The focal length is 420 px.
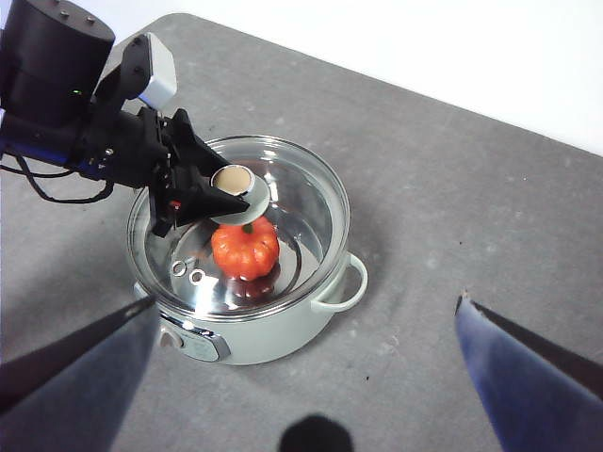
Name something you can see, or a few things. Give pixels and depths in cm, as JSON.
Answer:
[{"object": "lid", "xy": [284, 202], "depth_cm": 55.7}, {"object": "pumpkin", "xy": [246, 248], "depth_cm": 47.9}]

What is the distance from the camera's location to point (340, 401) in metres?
0.477

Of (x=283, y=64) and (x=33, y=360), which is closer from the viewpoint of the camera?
(x=33, y=360)

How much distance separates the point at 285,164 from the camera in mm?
513

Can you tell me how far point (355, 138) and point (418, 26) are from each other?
0.211m

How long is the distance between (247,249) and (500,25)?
51.2 centimetres

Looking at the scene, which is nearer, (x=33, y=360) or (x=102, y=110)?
(x=33, y=360)

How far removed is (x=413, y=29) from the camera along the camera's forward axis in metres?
0.722

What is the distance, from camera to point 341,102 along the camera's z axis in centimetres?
78.8

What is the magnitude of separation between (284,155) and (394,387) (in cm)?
29.9

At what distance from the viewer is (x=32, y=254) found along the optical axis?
590 mm

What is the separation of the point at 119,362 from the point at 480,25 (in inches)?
28.39

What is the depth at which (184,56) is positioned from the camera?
875 mm

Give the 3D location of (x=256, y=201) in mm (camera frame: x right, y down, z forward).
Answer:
(-53, -23, 429)

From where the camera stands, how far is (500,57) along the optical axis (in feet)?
2.224

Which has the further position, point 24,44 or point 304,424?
point 304,424

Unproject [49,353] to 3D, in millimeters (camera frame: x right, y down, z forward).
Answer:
(-54, 27, 89)

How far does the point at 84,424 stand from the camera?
0.300 feet
